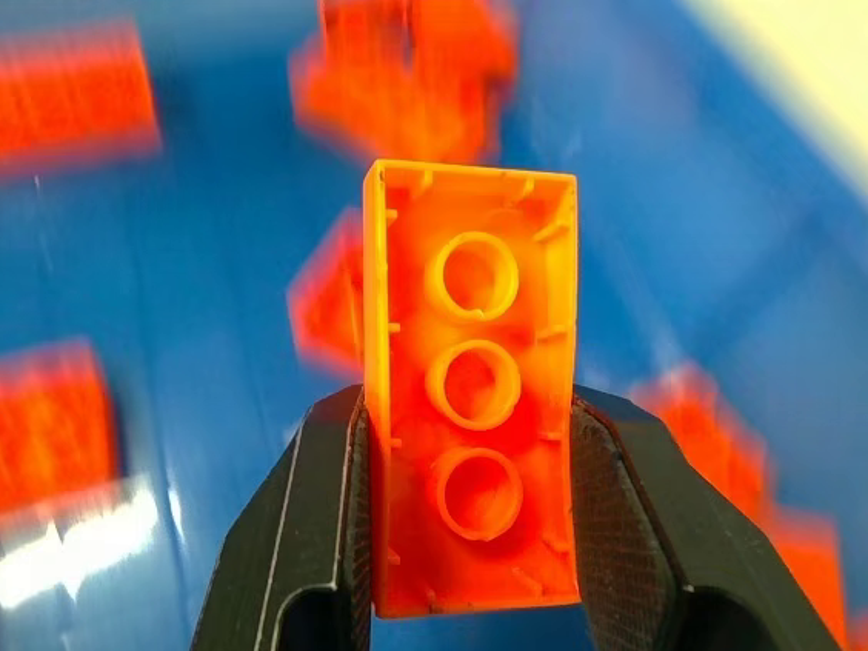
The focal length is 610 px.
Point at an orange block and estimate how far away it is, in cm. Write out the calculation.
Pixel: (470, 245)
Endpoints: (469, 168), (471, 609)
Apparent size = sqrt((471 - 469)^2 + (609 - 168)^2) = 441 px
Physical size ≈ 6.3 cm
Depth = focal length * physical size / apparent size = 610 * 6.3 / 441 = 8.7 cm
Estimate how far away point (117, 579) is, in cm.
13.4
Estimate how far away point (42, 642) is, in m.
0.13
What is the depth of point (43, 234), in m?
0.19
